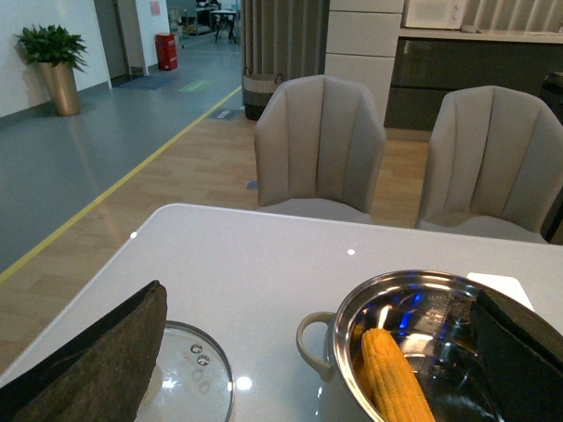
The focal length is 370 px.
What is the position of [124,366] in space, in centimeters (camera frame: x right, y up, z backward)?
(-3.3, -3.3, -7.7)

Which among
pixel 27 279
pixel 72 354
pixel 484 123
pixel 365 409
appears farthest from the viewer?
pixel 27 279

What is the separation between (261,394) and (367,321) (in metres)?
0.167

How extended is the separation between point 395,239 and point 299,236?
7.94 inches

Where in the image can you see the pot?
(442, 367)

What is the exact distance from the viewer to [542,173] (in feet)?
4.067

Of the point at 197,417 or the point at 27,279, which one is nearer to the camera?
the point at 197,417

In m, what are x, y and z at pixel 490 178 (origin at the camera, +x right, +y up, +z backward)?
(0.763, 0.120, -1.341)

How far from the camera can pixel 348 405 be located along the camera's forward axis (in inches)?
12.65

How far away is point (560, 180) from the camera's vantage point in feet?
3.983

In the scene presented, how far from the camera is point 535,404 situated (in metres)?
0.076

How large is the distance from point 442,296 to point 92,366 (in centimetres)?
44.5

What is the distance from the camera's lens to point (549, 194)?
1.249m

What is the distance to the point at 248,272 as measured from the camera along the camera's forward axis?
67.8cm

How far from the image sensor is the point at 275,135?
140.5cm

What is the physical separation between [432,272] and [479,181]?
42.82 inches

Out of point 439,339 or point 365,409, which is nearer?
point 365,409

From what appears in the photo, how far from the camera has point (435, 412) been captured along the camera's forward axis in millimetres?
416
